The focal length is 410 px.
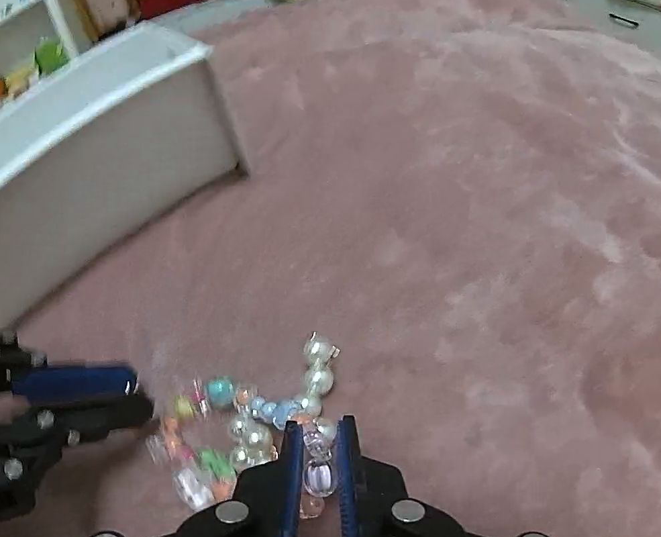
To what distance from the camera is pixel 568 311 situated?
16.0cm

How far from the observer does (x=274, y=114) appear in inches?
13.01

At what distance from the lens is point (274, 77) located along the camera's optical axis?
37.9 centimetres

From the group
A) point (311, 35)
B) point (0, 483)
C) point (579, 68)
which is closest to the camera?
point (0, 483)

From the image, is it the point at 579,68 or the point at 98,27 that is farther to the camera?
the point at 98,27

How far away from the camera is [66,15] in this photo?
36.60 inches

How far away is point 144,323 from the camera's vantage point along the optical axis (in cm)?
20.0

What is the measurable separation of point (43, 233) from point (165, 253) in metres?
0.087

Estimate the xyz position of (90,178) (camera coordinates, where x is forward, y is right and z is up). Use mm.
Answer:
(220, -146, 60)

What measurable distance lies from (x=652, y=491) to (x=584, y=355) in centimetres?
6.4

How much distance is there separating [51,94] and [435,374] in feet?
1.250

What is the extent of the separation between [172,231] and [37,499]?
177 millimetres

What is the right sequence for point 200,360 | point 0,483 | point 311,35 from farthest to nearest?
point 311,35 → point 200,360 → point 0,483

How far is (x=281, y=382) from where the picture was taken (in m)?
0.162

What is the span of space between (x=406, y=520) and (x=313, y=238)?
0.165 m

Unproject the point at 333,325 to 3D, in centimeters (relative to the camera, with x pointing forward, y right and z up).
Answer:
(17.8, 0.1, -2.5)

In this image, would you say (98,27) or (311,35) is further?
(98,27)

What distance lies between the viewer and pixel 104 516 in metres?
0.132

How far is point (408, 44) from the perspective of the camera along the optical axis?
1.321 feet

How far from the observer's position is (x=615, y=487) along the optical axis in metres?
0.101

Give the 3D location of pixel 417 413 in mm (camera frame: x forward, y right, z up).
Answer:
(143, 32, -53)

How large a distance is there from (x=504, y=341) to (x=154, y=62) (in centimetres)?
36.9

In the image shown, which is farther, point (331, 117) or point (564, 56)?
point (564, 56)
